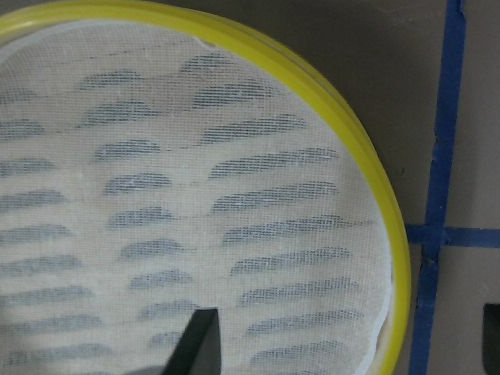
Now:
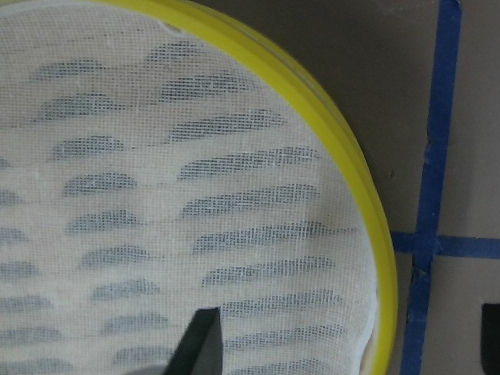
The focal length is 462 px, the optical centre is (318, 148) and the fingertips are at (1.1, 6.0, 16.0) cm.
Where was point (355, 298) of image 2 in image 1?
[371, 284]
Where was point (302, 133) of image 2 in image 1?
[323, 135]
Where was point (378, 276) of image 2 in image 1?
[393, 264]
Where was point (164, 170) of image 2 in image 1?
[196, 170]
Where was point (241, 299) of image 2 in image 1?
[266, 286]
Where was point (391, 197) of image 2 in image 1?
[402, 192]
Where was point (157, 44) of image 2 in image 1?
[191, 56]
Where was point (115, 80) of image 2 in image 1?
[152, 89]
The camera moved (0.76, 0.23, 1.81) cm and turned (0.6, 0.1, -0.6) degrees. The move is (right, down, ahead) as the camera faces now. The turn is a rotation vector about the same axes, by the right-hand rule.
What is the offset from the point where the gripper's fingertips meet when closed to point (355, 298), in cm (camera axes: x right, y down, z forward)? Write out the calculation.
Match in image 1: (371, 284)
Lens distortion: small
Without the rotation = (371, 284) rotated by (-0.6, -0.1, 0.6) degrees = (369, 290)
Shift in x = 369 - 355 = 14 px
Pixels from centre = 369 - 318 = 51 px
Depth = (focal length * move right - pixels from centre * move ahead) / shift = (462 * 0.76 - 51 * 1.81) / 14 = (351.12 - 92.31) / 14 = 258.81 / 14 = 18.5 cm
Right of the camera = (x - centre x) * depth / focal length = (355 - 318) * 18.5 / 462 = 1.5 cm
Down from the camera = (y - centre y) * depth / focal length = (298 - 148) * 18.5 / 462 = 6.0 cm
From the fingertips = (right, down, depth) - fingertips = (1.5, 6.0, 18.5) - (1.1, 6.0, 16.0) = (0.4, 0.0, 2.5) cm
Between the fingers? no
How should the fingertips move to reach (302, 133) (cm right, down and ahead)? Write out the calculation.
Match in image 1: (323, 135)
Lens distortion: small
Without the rotation = (323, 135) rotated by (-0.6, -0.1, 0.6) degrees = (322, 140)
Shift in x = 322 - 302 = 20 px
Pixels from centre = 322 - 318 = 4 px
Depth = (focal length * move right - pixels from centre * move ahead) / shift = (462 * 0.76 - 4 * 1.81) / 20 = (351.12 - 7.24) / 20 = 343.88 / 20 = 17.2 cm
Right of the camera = (x - centre x) * depth / focal length = (302 - 318) * 17.2 / 462 = -0.6 cm
Down from the camera = (y - centre y) * depth / focal length = (133 - 148) * 17.2 / 462 = -0.6 cm
From the fingertips = (right, down, depth) - fingertips = (-0.6, -0.6, 17.2) - (1.1, 6.0, 16.0) = (-1.7, -6.6, 1.2) cm
Between the fingers? no
